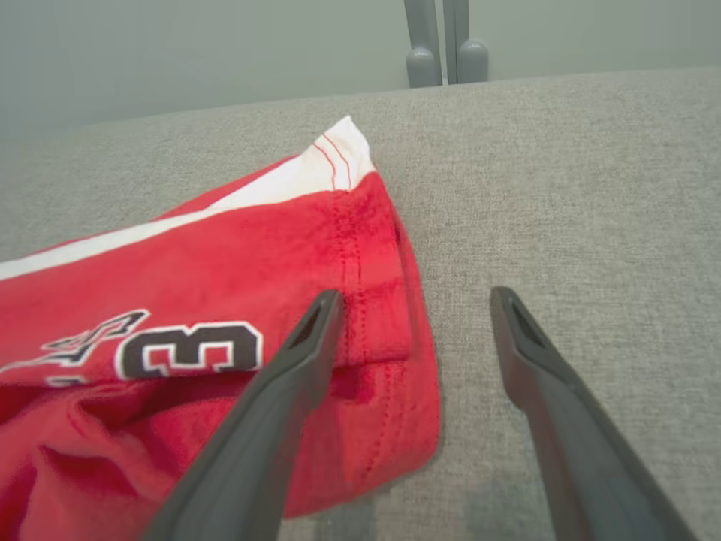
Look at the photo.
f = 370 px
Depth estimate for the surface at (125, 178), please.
It's 23.4cm away.
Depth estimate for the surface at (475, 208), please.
It's 15.4cm away.
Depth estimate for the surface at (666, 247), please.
It's 12.4cm away.
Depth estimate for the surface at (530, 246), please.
It's 13.7cm away.
